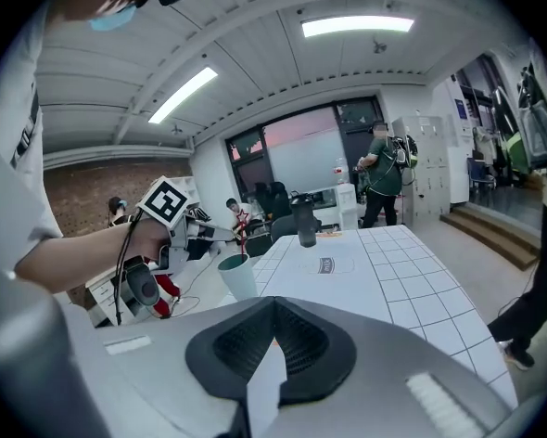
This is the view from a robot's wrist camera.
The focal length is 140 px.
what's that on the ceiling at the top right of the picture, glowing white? it's a long ceiling light.
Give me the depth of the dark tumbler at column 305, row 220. 53 cm
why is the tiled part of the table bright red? it isn't, the tiles are white
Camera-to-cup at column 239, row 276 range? 29 cm
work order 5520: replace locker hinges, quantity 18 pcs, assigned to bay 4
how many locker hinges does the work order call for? it calls for 18 pcs.
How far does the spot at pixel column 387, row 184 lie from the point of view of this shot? 129 cm
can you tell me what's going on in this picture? it's a wide, fisheye view of a workshop-like room with a white table holding a light cup and a dark tumbler, someone's arm with a black and white marker device on the left, and a few people in the background.
